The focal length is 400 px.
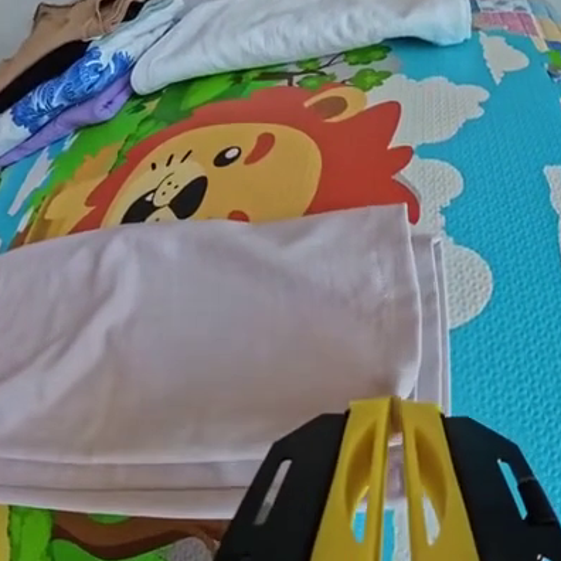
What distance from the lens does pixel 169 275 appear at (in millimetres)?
436

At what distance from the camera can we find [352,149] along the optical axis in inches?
18.87

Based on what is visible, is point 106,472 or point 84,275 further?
point 84,275

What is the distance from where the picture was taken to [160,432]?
0.351 meters

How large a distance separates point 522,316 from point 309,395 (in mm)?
194

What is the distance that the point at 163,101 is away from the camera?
74.5 cm

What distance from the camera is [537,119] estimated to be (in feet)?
1.394

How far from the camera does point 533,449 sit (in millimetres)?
235

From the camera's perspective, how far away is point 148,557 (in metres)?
0.301

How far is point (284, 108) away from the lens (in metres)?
0.583

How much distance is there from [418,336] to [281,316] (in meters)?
0.124

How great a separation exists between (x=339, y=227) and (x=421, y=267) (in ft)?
0.294

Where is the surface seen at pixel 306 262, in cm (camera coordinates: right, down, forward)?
(2.4, -1.7, 38.6)

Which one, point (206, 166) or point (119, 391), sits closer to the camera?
point (119, 391)

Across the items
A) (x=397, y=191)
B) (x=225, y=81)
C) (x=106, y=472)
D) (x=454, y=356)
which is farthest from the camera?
(x=225, y=81)

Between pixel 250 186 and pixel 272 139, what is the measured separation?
0.288 feet

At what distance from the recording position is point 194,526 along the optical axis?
0.300 metres

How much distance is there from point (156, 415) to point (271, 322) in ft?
0.456

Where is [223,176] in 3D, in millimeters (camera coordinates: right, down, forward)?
(-76, -135, 532)

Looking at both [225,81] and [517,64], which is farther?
[225,81]

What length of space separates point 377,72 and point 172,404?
0.529 metres

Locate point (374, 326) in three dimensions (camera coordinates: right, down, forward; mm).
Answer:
(80, 38, 336)

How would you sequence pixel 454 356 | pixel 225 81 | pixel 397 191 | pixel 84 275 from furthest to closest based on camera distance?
pixel 225 81, pixel 84 275, pixel 397 191, pixel 454 356
